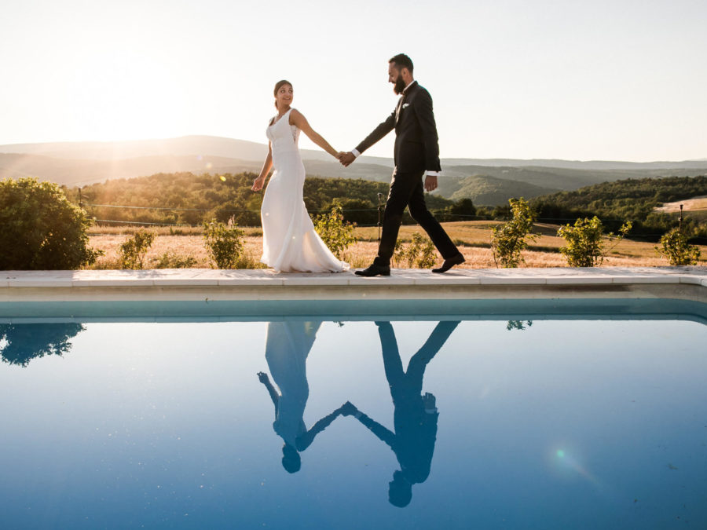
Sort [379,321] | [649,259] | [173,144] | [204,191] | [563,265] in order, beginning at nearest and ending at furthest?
[379,321], [563,265], [649,259], [204,191], [173,144]

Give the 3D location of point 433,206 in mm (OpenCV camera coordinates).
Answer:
(6866, -5076, 45872)

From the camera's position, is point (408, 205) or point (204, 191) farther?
point (204, 191)

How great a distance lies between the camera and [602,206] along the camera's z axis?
51920 mm

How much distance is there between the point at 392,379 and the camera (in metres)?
3.00

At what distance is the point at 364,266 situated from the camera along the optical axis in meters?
6.83

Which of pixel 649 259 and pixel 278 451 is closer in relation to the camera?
pixel 278 451

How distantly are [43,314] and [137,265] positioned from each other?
2.37m

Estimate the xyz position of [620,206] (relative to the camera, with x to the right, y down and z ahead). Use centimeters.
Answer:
(2552, -555, 5117)

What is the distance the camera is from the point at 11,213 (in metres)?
5.62

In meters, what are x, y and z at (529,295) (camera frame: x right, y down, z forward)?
(1.60, 0.28, 4.86)

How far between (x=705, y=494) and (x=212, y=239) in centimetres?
592

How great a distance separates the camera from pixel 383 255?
5.01 meters

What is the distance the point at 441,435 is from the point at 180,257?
19.6 feet

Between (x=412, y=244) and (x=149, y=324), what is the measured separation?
4.59m

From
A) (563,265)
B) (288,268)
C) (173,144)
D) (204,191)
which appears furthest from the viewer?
(173,144)

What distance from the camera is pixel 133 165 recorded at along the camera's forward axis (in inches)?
2001

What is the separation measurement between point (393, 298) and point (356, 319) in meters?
0.52

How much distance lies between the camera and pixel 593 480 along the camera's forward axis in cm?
192

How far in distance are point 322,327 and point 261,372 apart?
103 centimetres

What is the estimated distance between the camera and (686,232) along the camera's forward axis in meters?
8.91

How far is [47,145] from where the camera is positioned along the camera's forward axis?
7072 cm

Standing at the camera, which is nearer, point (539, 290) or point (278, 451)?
point (278, 451)
